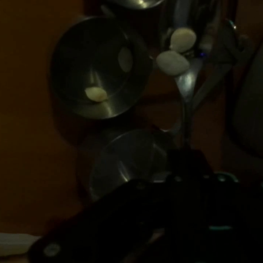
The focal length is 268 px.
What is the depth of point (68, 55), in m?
0.185
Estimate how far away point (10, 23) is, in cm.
18.4
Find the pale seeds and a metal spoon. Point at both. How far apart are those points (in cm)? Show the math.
Pale seeds: at (173, 63), depth ≈ 13.8 cm
Metal spoon: at (187, 83), depth ≈ 14.4 cm
Difference in the image plane ≈ 1.2 cm
Depth difference = 14.4 - 13.8 = 0.6 cm
Straight-line distance = √(difference in the image plane² + depth difference²) = √(1.2² + 0.6²) = 1.3 cm
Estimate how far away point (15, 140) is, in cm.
22.3
